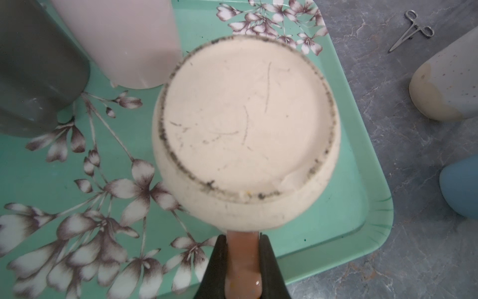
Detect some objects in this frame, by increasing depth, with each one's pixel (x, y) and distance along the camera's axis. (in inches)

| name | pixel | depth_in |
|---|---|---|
| green floral tray | [88, 213] | 5.0 |
| metal scissors | [427, 31] | 11.6 |

